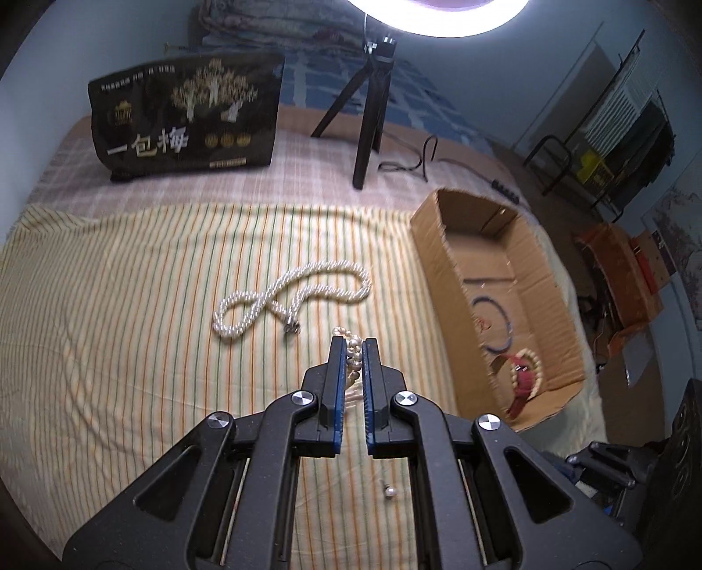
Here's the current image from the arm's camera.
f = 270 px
The distance between the lens and the spot at [358, 238] is 29 cm.
Relative to the spot at [132, 332], the spot at [351, 189] is further back by 17 cm.
Ranking the spot at [524, 223] and the spot at [540, 197] by depth, the farther comes out as the spot at [540, 197].
The distance from the camera to the spot at [530, 184] is 148 cm.
The distance between the lens and the spot at [481, 381] is 19 cm.
The direct distance between the spot at [540, 197] and the spot at [132, 332] works out to 201 cm.
